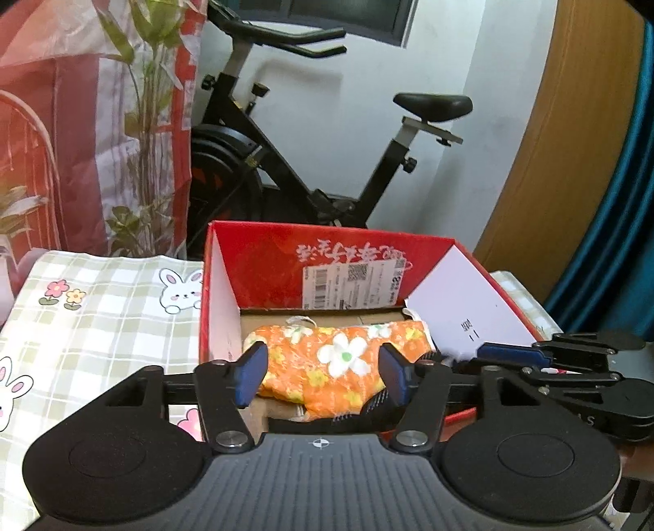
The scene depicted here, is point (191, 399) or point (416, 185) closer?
point (191, 399)

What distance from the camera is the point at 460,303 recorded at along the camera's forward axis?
344 mm

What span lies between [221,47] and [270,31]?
0.368 metres

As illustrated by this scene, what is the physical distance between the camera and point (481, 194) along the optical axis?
2.747 feet

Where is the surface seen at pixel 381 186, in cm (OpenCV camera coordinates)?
(18.6, -29.2, 94.4)

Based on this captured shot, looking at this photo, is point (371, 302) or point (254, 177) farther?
point (254, 177)

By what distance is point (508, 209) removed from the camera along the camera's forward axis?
0.634m

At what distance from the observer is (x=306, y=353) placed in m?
0.301

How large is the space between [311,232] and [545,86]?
681mm

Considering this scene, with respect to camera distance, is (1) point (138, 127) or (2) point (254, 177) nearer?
(1) point (138, 127)

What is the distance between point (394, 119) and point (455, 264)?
92.9 cm

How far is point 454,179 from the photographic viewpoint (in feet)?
3.326

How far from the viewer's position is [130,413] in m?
0.061

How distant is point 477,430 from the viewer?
58 millimetres

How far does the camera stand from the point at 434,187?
1173 mm

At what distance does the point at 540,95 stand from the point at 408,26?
67.7cm

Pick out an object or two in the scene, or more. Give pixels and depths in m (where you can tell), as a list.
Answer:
- black dotted fabric [374, 404]
- exercise bike [283, 167]: 0.936 m
- wooden door [572, 163]: 0.523 m
- open red cardboard box [285, 261]: 0.328 m

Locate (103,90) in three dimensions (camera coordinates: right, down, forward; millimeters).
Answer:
(-398, -339, 366)
